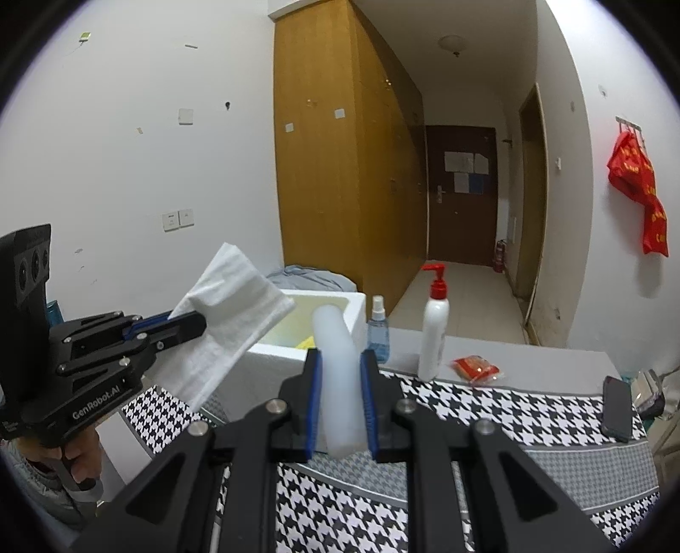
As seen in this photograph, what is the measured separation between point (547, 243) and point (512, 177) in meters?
1.704

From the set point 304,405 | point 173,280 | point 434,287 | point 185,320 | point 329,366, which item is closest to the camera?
point 304,405

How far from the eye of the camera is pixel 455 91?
8.759 feet

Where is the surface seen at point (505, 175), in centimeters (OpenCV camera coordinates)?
(229.3, -158.5, 283.9)

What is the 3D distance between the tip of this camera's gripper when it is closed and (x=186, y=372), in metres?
0.117

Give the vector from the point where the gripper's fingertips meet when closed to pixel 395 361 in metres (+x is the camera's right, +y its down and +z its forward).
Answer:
(0.104, 0.102, 0.349)

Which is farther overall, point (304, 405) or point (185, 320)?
point (185, 320)

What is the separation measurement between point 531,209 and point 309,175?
218.1 cm

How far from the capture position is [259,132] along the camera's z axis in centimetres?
135.3

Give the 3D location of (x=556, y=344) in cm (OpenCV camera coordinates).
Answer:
(127.7, 32.5, 112.5)

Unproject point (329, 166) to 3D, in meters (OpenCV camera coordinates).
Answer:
(-0.065, -0.717, 1.403)

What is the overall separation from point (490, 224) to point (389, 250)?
7.144 feet

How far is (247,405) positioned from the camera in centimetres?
28.7

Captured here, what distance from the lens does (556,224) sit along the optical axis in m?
1.251

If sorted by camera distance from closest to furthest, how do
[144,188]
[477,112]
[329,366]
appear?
[329,366]
[144,188]
[477,112]

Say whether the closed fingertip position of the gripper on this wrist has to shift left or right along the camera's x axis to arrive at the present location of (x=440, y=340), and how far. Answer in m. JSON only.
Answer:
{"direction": "right", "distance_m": 0.156}

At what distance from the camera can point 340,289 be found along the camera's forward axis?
4.845 ft

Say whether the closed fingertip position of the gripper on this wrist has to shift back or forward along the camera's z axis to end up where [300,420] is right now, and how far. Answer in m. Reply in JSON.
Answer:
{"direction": "back", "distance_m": 0.056}

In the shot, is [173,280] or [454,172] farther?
[454,172]

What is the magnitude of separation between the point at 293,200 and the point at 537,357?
155.4 cm

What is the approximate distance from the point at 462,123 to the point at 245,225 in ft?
10.953

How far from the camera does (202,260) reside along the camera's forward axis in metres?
1.197

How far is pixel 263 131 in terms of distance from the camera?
1.384m

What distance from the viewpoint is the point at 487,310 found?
7.192 ft

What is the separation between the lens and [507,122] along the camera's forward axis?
2401 mm

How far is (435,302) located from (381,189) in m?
1.511

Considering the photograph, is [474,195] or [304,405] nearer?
[304,405]
